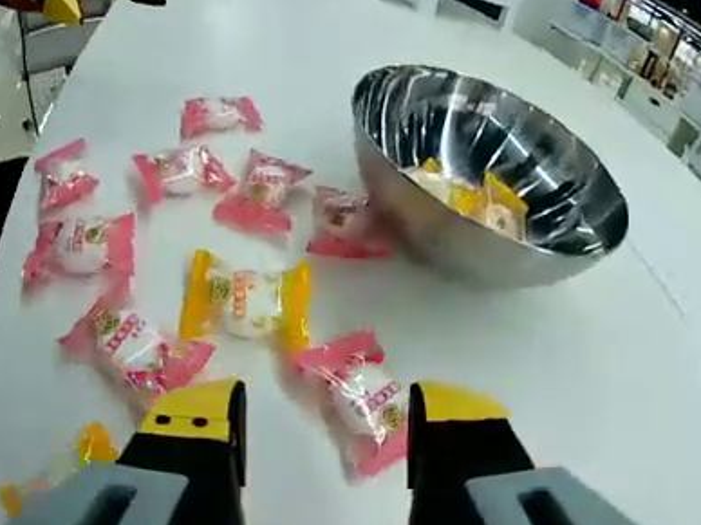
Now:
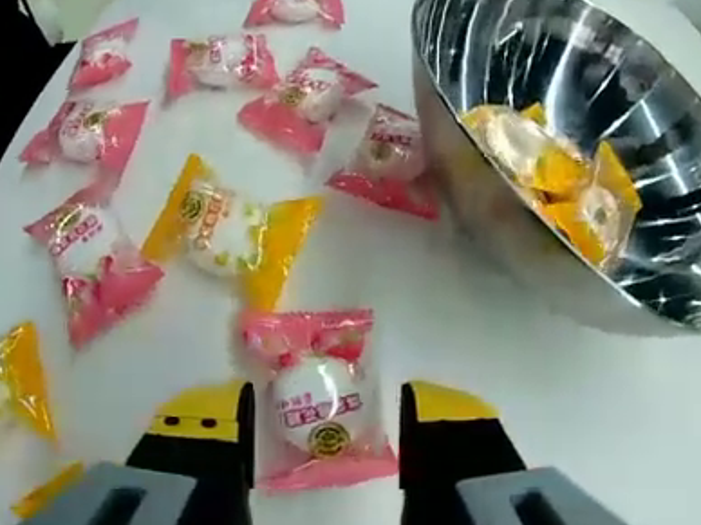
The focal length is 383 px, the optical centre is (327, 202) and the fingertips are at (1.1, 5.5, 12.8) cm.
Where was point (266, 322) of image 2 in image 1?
[305, 359]
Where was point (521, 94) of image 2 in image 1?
[422, 156]
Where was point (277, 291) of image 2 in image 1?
[303, 335]
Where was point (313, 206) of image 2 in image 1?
[307, 268]
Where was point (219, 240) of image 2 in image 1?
[253, 308]
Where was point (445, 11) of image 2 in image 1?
[369, 105]
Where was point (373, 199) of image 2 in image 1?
[342, 255]
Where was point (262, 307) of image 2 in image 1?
[296, 350]
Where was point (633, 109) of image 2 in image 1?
[504, 143]
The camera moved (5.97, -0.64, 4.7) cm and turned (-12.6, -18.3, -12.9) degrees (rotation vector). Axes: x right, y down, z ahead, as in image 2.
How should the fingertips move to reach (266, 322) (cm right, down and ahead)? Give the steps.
Match in image 1: (305, 359)
Lens distortion: small
Corrected for the turn = (305, 359) rotated by (12.6, 18.3, 12.9) degrees = (402, 275)
Shift in x = 402 - 266 = 136 px
Pixels from centre = 402 - 327 = 75 px
Depth = (focal length * move right - pixels from centre * move ahead) / shift = (383 * 5.97 - 75 * 4.7) / 136 = (2286.51 - 352.5) / 136 = 1934.01 / 136 = 14.2 cm
Right of the camera ≈ -2.4 cm
Down from the camera ≈ 4.7 cm
Offset = (right, down, depth) - fingertips = (-2.4, 4.7, 14.2) - (1.1, 5.5, 12.8) = (-3.5, -0.8, 1.4) cm
Between the fingers? no
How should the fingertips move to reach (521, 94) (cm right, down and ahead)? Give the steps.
Match in image 1: (422, 156)
Lens distortion: too large to triangulate
Estimated depth ≈ 18.4 cm
Right of the camera ≈ 10.6 cm
Down from the camera ≈ -5.9 cm
Offset = (right, down, depth) - fingertips = (10.6, -5.9, 18.4) - (1.1, 5.5, 12.8) = (9.5, -11.4, 5.6) cm
Between the fingers? no
